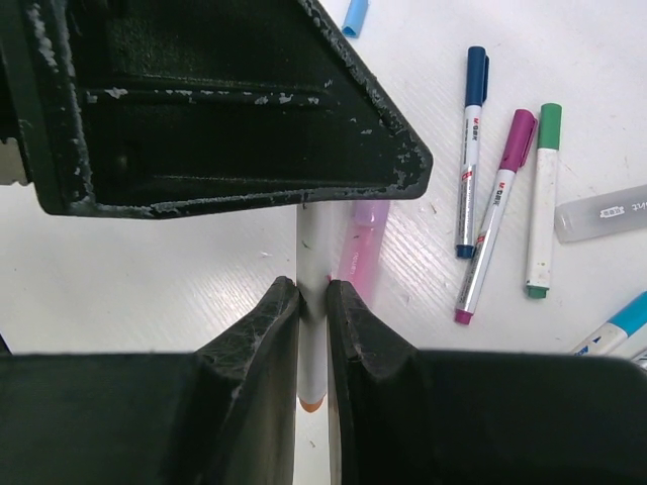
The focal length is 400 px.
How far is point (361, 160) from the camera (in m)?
0.10
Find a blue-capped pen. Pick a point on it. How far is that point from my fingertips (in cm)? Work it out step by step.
Where the fingertips would meet: at (314, 289), depth ≈ 14.9 cm
Blue-capped pen: at (477, 58), depth ≈ 25.8 cm
Forward = object depth - fingertip depth = 25.8 - 14.9 = 10.9 cm
Right of the fingertips ≈ 10.5 cm
Down from the fingertips ≈ -13.8 cm
Distance = sqrt(forward^2 + right^2 + down^2) = sqrt(10.9^2 + 10.5^2 + (-13.8)^2) = 20.5 cm
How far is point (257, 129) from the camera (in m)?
0.09
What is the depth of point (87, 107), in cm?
7.0
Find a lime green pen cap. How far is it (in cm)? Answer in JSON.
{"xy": [551, 111], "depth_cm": 24.5}
